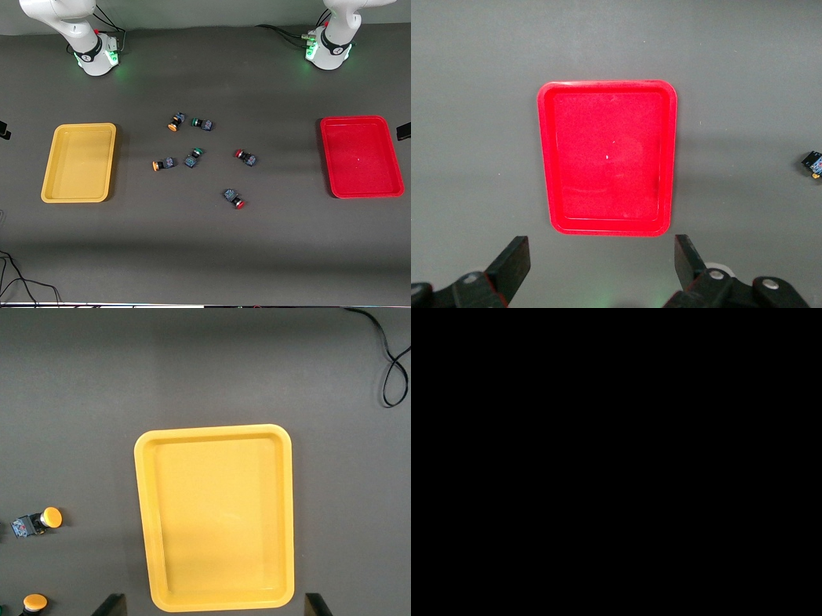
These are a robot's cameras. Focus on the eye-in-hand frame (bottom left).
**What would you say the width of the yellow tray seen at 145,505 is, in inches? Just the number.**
10.4

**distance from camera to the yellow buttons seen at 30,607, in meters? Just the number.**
0.571

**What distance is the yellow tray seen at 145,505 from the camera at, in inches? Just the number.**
20.8

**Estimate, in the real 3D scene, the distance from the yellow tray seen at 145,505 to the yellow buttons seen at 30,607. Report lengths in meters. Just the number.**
0.306

